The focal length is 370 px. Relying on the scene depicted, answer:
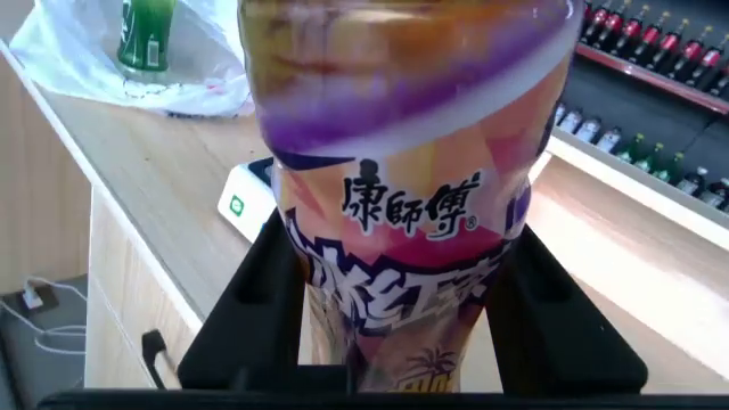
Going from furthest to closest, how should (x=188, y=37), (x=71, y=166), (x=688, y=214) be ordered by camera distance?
(x=71, y=166) > (x=188, y=37) > (x=688, y=214)

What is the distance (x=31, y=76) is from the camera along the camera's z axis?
1.417ft

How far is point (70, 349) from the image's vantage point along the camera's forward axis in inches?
47.15

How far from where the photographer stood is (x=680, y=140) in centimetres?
170.1

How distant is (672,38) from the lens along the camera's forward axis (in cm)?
155.7

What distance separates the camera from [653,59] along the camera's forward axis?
1.611m

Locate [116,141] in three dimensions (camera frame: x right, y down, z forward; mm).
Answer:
(-277, -71, 418)

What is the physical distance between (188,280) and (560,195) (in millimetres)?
517

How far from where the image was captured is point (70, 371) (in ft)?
3.766

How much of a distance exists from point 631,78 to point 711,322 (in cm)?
170.7

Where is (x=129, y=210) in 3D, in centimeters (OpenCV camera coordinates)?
(-21.5, 0.5, 34.2)

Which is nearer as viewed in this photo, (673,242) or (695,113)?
(673,242)

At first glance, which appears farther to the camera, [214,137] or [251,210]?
[214,137]

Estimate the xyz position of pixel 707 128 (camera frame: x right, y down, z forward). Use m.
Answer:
(1.521, -0.338, 1.633)

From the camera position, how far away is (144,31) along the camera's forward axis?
0.535 metres

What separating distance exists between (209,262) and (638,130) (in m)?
2.124

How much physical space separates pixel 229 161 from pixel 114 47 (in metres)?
0.309

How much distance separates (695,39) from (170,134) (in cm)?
200.8

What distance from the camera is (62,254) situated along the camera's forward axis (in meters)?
1.263

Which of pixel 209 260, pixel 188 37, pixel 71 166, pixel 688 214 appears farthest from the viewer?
pixel 71 166

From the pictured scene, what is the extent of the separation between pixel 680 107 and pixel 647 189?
5.389 feet

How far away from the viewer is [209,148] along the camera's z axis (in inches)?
18.74

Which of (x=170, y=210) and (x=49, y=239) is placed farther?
(x=49, y=239)
